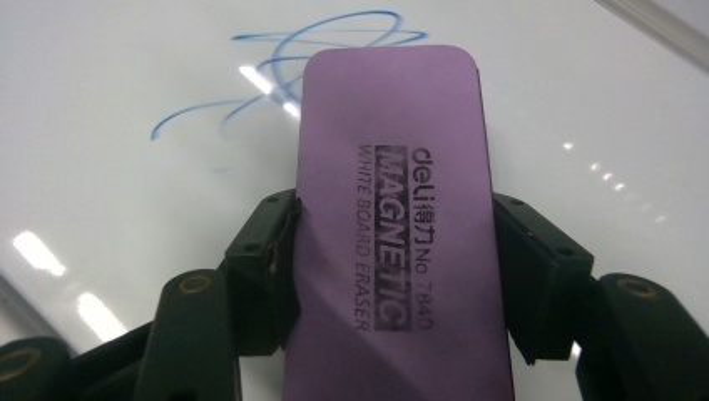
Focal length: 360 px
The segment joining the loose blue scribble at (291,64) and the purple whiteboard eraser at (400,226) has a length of 3.5 inches.
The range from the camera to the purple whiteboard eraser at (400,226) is 3.2 inches.
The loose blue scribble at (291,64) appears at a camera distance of 5.4 inches.
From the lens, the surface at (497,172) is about 5.3 inches away.
